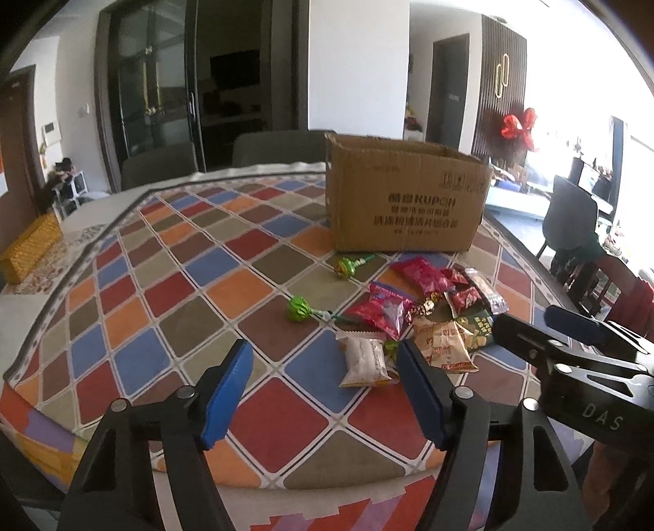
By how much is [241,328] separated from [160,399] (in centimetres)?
12.0

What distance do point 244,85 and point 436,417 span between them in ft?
12.537

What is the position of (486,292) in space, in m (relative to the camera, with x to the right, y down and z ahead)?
(0.219, 0.020, 0.287)

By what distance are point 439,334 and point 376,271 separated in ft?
0.480

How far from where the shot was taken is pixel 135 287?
30.1 cm

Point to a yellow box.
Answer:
(30, 250)

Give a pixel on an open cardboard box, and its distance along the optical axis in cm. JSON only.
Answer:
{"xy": [405, 195], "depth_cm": 30.3}

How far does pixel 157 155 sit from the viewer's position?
2.481 ft

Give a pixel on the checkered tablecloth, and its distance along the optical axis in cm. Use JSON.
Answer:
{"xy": [172, 285], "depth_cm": 30.7}

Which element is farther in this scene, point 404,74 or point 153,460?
point 404,74

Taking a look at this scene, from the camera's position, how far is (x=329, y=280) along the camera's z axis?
32.0 centimetres

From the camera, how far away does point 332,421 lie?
0.601ft

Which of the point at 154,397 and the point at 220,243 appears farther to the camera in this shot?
the point at 220,243

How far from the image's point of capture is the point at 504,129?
1779 mm

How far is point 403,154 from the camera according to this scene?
0.267 metres

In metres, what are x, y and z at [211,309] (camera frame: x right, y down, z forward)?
(-0.134, 0.038, 0.277)

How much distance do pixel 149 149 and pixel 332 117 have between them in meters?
1.339

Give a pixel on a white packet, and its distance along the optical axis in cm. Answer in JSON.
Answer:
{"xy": [364, 360], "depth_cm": 20.0}

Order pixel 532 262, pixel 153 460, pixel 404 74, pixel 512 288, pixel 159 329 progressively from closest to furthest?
1. pixel 153 460
2. pixel 159 329
3. pixel 512 288
4. pixel 532 262
5. pixel 404 74

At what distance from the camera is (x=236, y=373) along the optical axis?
90 millimetres

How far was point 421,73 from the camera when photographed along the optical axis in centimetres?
262.1
